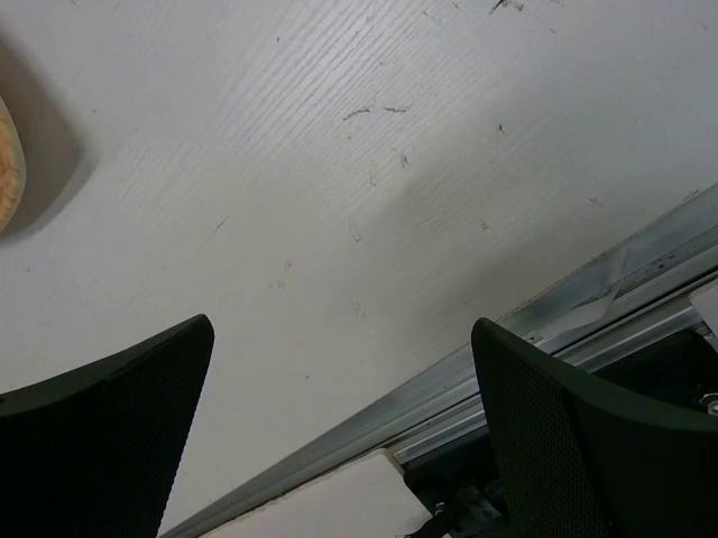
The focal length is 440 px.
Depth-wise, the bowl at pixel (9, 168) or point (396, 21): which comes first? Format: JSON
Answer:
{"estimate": "point (396, 21)"}
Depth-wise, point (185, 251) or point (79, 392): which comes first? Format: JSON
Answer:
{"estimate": "point (79, 392)"}
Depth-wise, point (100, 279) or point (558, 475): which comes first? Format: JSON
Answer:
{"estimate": "point (558, 475)"}
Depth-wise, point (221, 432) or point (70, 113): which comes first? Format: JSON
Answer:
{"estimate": "point (70, 113)"}
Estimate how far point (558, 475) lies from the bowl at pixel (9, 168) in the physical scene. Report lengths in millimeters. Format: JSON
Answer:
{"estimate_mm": 335}
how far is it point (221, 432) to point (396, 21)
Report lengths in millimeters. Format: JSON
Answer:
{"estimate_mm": 311}
